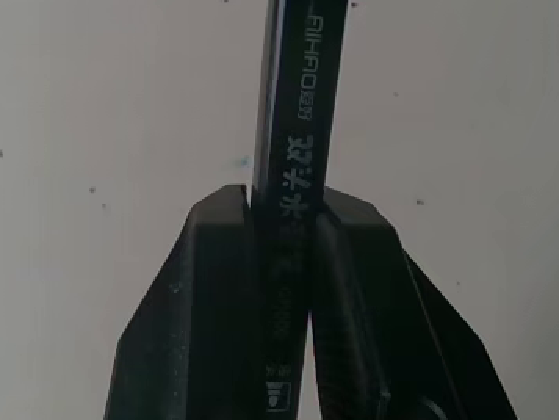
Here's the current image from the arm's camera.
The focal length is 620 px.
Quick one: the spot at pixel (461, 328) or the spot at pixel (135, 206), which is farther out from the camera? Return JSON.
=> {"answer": "spot at pixel (135, 206)"}
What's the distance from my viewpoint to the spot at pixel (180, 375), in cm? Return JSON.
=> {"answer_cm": 6.2}
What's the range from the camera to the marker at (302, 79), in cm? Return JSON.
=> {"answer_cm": 8.2}
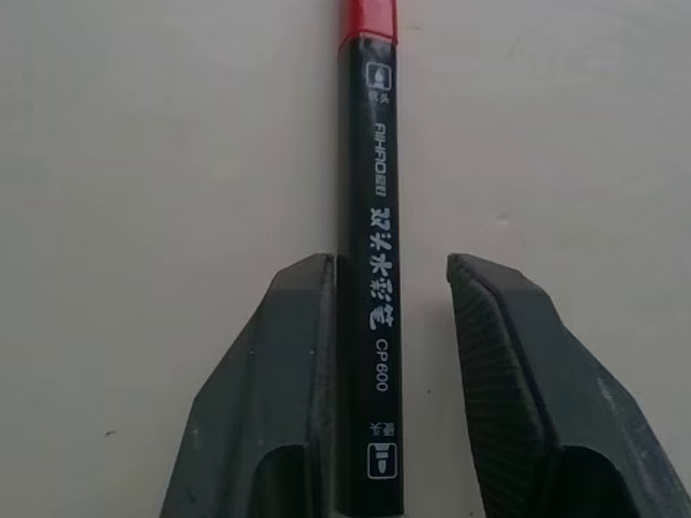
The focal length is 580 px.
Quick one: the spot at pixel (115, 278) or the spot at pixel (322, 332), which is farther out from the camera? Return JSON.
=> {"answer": "spot at pixel (115, 278)"}
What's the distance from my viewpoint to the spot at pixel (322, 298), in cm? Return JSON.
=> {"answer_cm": 7.9}
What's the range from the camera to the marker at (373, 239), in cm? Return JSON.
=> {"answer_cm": 9.8}
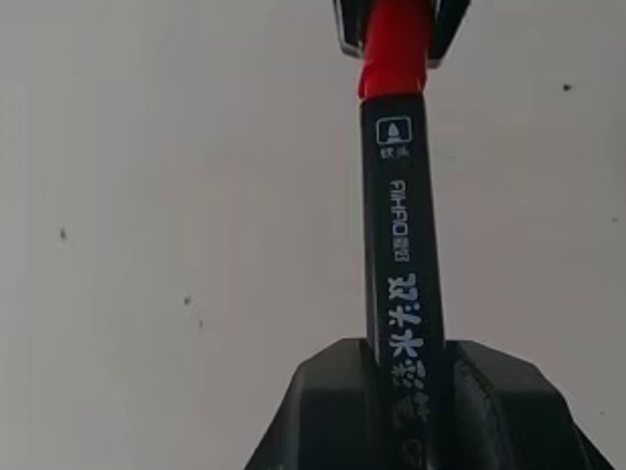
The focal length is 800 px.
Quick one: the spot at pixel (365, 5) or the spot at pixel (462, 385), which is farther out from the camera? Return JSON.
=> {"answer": "spot at pixel (365, 5)"}
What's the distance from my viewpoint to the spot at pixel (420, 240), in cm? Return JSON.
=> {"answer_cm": 9.4}
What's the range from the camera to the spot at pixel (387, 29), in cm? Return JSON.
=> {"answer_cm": 11.6}
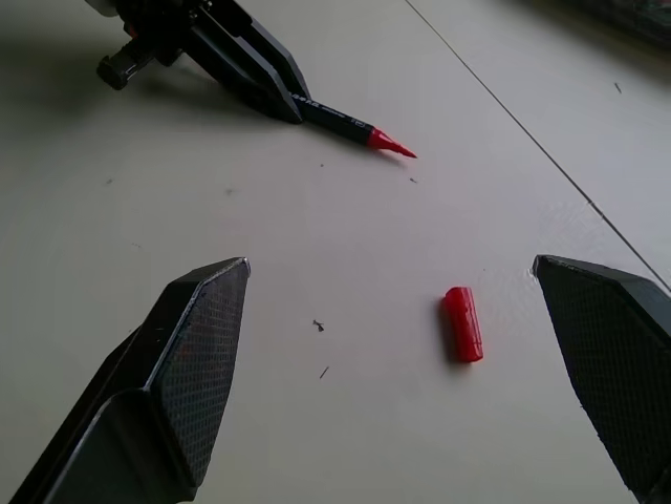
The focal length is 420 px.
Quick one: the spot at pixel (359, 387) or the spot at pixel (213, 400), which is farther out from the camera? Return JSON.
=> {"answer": "spot at pixel (359, 387)"}
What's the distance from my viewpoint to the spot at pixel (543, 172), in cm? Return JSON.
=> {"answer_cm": 24.2}
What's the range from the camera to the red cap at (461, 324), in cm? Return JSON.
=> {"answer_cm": 17.6}
